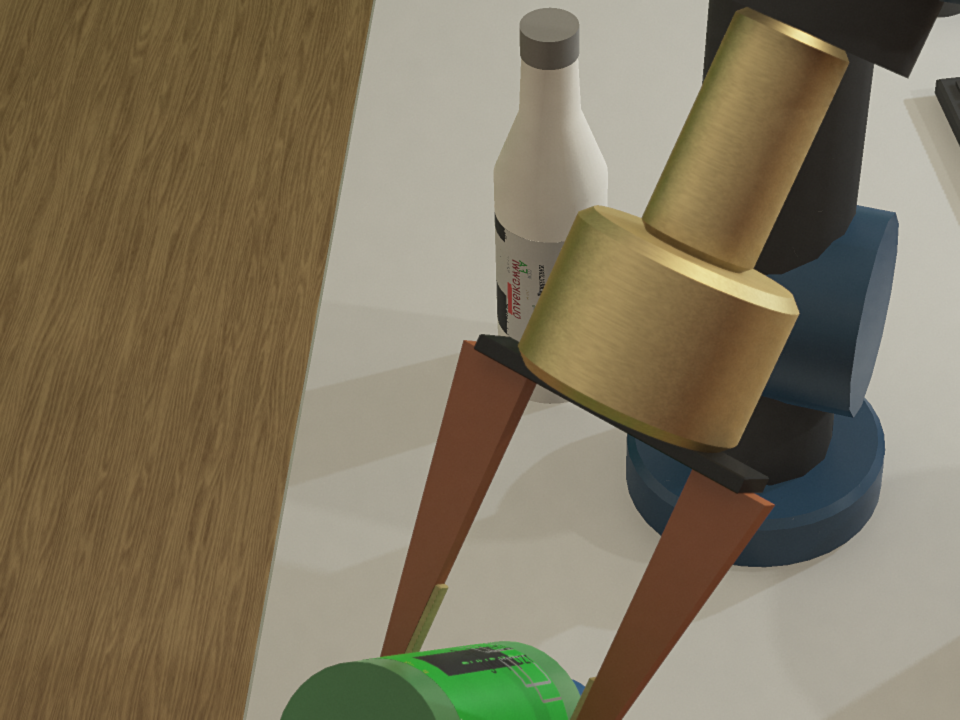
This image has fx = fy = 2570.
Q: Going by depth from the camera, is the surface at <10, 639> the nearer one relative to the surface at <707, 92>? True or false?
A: False.
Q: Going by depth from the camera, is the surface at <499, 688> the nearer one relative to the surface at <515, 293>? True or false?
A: True.
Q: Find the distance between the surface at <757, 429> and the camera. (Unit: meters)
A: 1.29
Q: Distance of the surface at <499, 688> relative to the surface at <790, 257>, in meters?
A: 0.43
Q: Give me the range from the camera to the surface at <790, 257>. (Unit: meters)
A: 1.22
